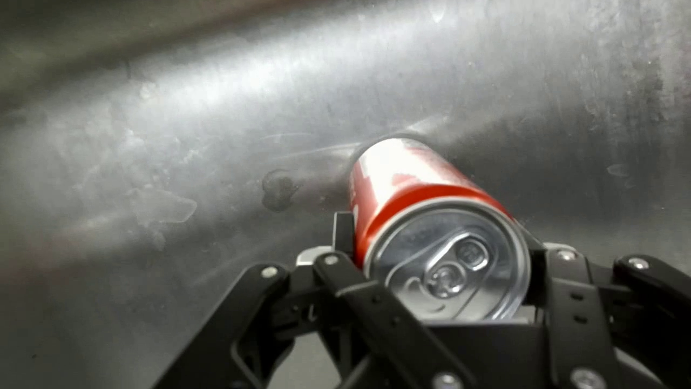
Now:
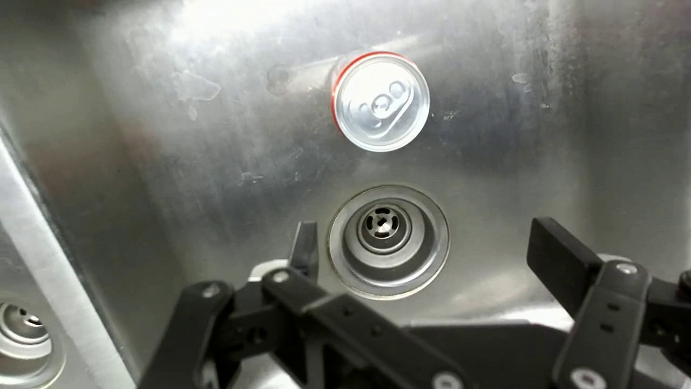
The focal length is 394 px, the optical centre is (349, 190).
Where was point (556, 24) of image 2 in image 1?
[674, 98]
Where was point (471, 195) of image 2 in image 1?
hidden
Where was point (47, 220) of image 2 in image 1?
out of view
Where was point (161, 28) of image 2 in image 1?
[110, 132]
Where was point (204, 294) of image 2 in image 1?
on the gripper
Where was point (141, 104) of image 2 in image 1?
[85, 234]
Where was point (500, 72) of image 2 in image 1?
[589, 162]
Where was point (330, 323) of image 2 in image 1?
on the gripper
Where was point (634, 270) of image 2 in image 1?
on the gripper
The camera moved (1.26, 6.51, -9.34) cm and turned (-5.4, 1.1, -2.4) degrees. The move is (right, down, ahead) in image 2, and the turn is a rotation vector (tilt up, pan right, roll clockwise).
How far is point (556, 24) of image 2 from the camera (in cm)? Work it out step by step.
Same point in image 1: (674, 98)
Lens distortion: small
Without the rotation = (674, 98) rotated by (5.4, -1.1, 2.4) degrees = (674, 74)
Parallax in x = 674 - 556 = 118 px
Pixels from centre = 674 - 349 = 325 px
Depth = (focal length * move right - pixels from centre * move ahead) / parallax = (394 * 1.26 - 325 * (-9.34)) / 118 = (496.44 - (-3035.5)) / 118 = 3531.94 / 118 = 29.9 cm
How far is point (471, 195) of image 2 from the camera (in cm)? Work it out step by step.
Same point in image 1: hidden, so can't triangulate
Depth by eye: about 36.0 cm
